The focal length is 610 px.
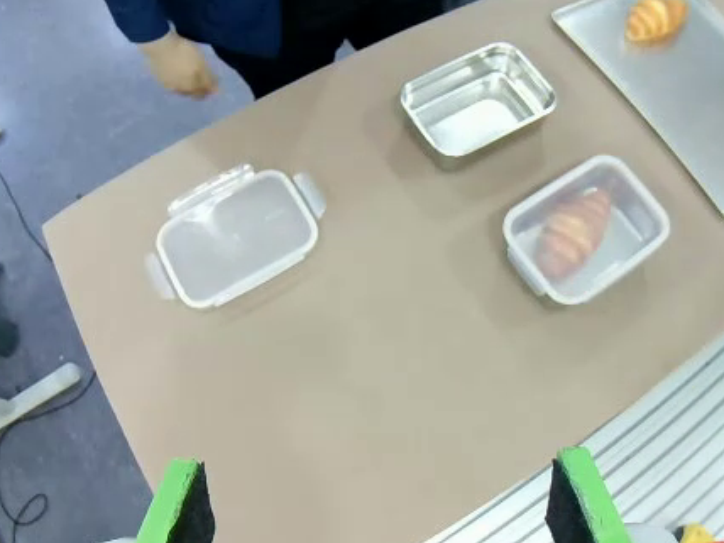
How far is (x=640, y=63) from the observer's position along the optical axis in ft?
2.741

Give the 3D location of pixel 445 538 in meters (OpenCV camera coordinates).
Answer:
(0.108, 0.349, 0.745)

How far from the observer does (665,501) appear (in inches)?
29.22

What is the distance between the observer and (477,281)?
0.720 meters

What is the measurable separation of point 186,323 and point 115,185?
231mm

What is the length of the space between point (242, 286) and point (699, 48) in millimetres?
798

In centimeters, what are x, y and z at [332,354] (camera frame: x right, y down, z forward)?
(-3.4, 9.4, 69.5)

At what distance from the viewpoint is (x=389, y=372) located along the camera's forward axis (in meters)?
0.685

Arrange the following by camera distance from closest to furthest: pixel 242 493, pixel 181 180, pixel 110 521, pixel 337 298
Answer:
pixel 242 493, pixel 337 298, pixel 181 180, pixel 110 521

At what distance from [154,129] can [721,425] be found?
69.02 inches

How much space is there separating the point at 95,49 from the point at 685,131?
199.0 cm

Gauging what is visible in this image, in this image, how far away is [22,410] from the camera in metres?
1.488

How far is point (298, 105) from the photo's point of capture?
2.686 ft

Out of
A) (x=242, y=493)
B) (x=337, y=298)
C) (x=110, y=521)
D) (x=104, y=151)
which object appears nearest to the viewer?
(x=242, y=493)

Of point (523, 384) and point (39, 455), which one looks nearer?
point (523, 384)

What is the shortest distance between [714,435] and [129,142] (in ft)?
5.854

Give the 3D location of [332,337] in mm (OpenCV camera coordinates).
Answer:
(-34, 75, 701)

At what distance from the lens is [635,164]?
772 millimetres

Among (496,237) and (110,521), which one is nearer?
(496,237)

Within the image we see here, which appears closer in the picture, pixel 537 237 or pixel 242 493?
pixel 242 493

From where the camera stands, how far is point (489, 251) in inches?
28.86

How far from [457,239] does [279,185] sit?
232mm

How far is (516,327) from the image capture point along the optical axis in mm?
699
